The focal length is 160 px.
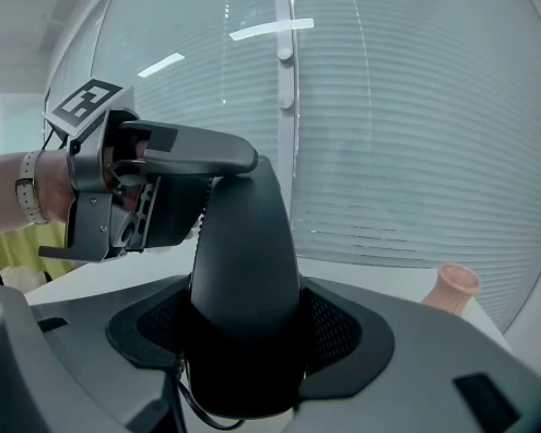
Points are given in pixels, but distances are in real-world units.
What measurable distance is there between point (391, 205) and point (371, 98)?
0.731 ft

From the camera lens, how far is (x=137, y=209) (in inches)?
4.82

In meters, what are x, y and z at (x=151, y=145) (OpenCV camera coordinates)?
(-0.076, -0.044, 0.083)

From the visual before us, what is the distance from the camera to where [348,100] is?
0.902 feet

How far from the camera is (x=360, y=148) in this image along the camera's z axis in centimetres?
30.3

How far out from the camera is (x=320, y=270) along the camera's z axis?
349 millimetres

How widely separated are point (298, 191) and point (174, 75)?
0.494m

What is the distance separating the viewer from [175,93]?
35.0 cm

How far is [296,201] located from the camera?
37.1 centimetres

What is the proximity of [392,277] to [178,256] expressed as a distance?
488 mm

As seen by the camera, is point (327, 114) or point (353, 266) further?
point (353, 266)

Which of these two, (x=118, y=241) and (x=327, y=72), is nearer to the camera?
(x=118, y=241)

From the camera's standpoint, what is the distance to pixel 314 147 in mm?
324

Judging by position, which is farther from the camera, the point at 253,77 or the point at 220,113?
the point at 220,113

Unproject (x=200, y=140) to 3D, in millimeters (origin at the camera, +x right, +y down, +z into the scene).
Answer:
(-45, -49, 94)

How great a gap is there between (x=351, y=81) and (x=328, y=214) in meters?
0.287

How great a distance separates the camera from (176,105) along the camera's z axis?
1.191ft
